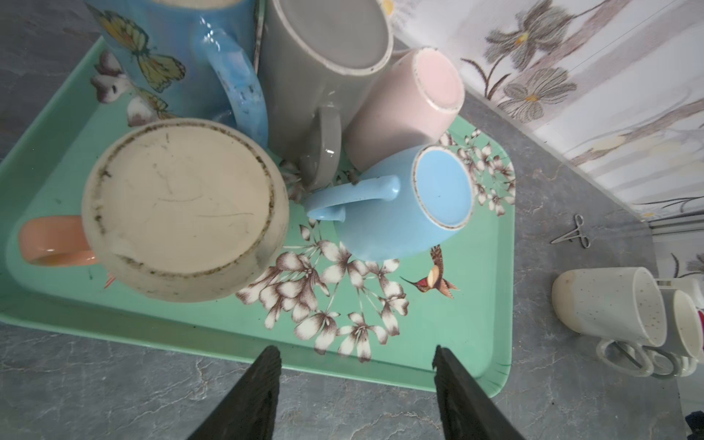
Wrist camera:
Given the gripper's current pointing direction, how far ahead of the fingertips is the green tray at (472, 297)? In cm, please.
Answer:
16.2 cm
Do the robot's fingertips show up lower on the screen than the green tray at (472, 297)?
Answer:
yes
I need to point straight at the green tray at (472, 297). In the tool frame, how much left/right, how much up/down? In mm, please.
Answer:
right 138 mm; down 127 mm
